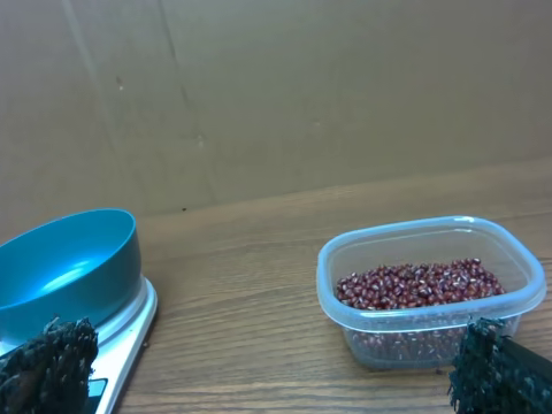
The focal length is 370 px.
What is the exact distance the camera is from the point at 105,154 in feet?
2.06

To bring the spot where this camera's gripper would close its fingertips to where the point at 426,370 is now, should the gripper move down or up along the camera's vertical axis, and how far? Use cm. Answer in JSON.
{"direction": "down", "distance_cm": 9.2}

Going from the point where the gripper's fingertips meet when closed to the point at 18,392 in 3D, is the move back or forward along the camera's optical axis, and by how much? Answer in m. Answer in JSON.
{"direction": "back", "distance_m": 0.027}

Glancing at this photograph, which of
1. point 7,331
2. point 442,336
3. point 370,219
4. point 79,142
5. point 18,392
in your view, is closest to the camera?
point 18,392

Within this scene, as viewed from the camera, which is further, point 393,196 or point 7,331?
point 393,196

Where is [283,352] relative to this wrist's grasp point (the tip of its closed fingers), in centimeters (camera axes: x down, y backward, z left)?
(9.5, -23.6, -0.6)

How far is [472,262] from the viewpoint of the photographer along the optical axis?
0.33 m

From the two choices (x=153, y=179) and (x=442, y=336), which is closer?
(x=442, y=336)

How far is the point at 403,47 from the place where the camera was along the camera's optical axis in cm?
52.5

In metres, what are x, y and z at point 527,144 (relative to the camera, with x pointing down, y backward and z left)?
(-0.098, -0.576, -0.393)

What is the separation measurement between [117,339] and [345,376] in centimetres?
21.1

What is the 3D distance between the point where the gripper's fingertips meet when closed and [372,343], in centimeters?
19.3

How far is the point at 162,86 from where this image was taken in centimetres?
57.1

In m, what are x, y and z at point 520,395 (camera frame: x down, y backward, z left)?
(0.037, -0.072, -0.048)

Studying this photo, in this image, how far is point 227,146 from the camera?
607mm

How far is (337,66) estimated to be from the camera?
0.54 metres

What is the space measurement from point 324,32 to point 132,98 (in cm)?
30.7

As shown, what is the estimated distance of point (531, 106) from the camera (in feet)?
1.80

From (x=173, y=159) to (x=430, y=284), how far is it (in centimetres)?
45.9

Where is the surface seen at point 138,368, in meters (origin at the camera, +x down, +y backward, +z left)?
(0.150, -0.347, 0.127)

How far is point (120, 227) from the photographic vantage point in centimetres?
42.2

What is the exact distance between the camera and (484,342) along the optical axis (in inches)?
3.30

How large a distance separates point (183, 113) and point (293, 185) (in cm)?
21.2

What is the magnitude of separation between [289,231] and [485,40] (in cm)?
38.4

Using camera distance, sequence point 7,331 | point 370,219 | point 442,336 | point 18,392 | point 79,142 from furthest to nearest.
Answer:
1. point 79,142
2. point 370,219
3. point 7,331
4. point 442,336
5. point 18,392

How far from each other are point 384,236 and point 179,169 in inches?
15.77

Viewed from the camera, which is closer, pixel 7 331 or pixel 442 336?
pixel 442 336
